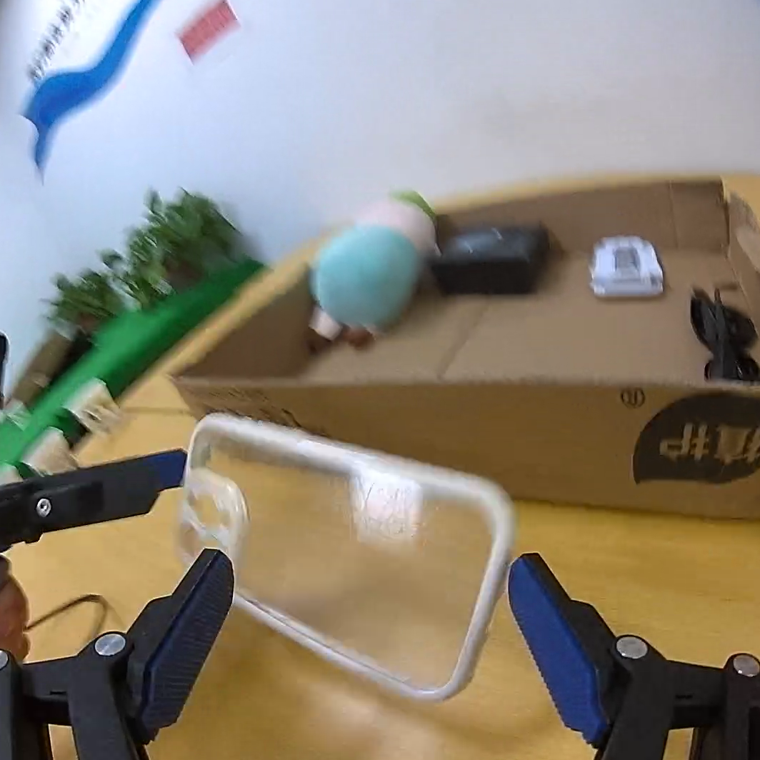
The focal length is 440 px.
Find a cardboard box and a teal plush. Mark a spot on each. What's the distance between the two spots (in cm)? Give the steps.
Cardboard box: pixel (562, 393), depth ≈ 15.2 cm
Teal plush: pixel (363, 276), depth ≈ 37.9 cm
Difference in the image plane ≈ 14.9 cm
Depth difference = 37.9 - 15.2 = 22.7 cm
Distance = sqrt(difference in the image plane^2 + depth difference^2) = sqrt(14.9^2 + 22.7^2) = 27.2 cm
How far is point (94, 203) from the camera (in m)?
1.496
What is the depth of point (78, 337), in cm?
134.5
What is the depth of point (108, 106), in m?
1.056
